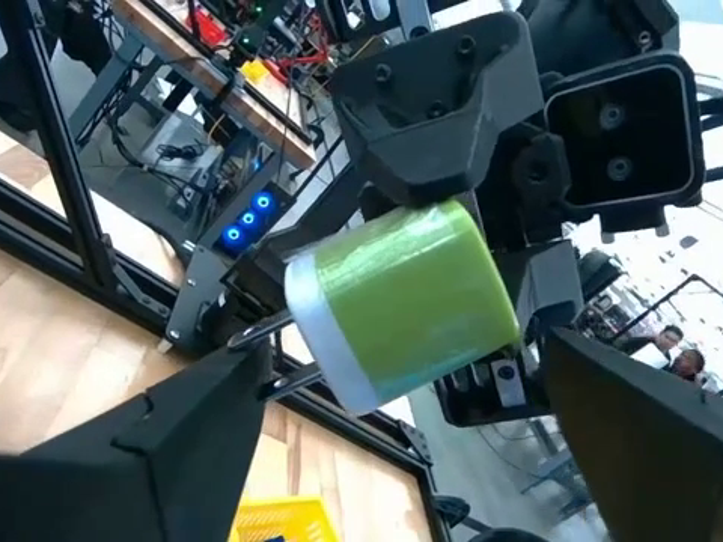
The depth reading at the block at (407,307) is 9 centimetres.
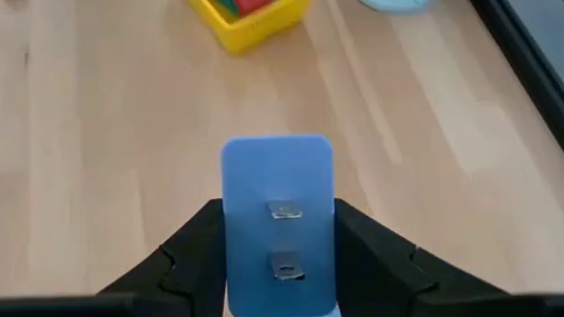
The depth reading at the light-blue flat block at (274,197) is 9 centimetres.
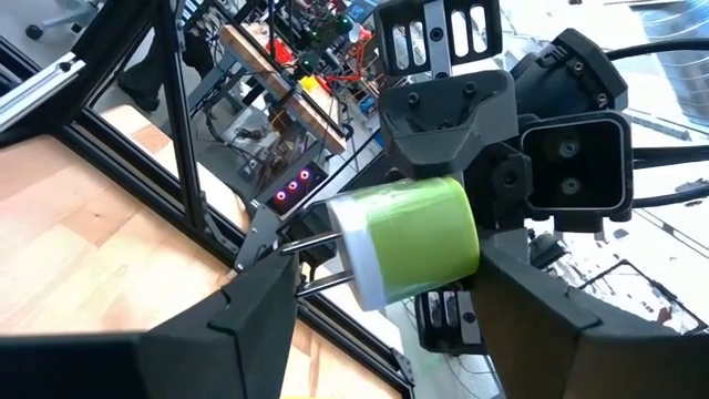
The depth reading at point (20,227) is 35 centimetres.
